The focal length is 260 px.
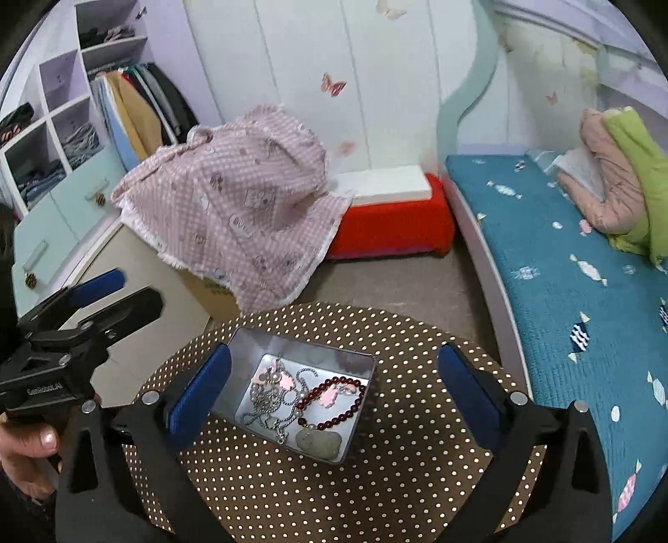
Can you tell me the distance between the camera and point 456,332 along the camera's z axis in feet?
3.237

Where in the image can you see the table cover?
[409, 493]

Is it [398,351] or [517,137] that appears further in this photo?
[517,137]

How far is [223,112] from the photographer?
1.110 meters

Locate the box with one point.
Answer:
(351, 425)

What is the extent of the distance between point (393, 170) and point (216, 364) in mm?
1341

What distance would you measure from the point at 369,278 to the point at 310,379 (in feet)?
3.453

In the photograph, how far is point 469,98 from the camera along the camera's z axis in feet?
3.041

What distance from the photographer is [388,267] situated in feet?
4.309

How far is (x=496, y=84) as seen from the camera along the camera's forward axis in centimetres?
83.1

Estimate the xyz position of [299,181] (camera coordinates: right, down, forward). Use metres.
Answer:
(-0.137, -0.372, 1.001)

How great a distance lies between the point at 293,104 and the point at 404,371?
1306mm

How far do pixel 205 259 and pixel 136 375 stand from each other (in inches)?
22.05

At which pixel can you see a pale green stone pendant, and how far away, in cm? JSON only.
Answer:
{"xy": [320, 443], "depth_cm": 20.8}

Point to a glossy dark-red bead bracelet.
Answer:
(334, 403)

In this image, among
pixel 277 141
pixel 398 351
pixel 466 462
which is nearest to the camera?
pixel 466 462

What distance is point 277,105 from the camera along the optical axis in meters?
1.095

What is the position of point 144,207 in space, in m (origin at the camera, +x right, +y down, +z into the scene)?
(-0.679, -0.234, 0.724)

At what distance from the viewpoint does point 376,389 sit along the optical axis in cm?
24.2

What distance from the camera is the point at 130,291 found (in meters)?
0.760

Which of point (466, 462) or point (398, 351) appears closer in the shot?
point (466, 462)
